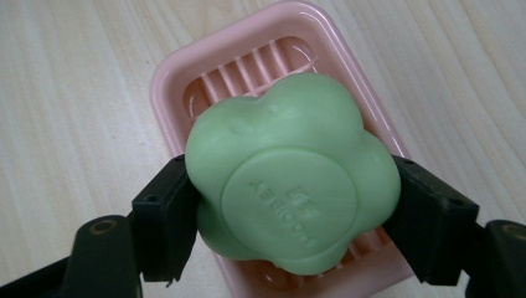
**Question:** Verify: width of the soap at 293,173 > 0.03 m?
**Answer:** Yep

**Question:** How far is the soap at 293,173 from where the picture was taken?
**Answer:** About 0.065 m

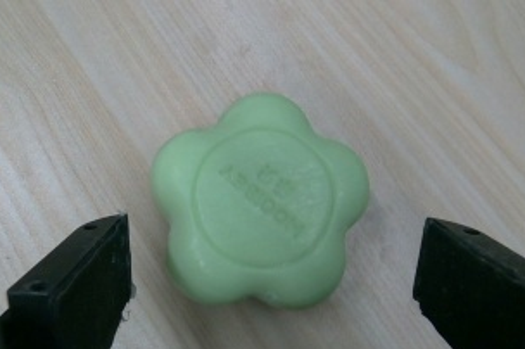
**Question:** Verify: width of the green flower-shaped soap at 259,185 > 0.03 m?
**Answer:** Yep

**Question:** How far is the green flower-shaped soap at 259,185 from where the picture was taken?
**Answer:** About 0.104 m

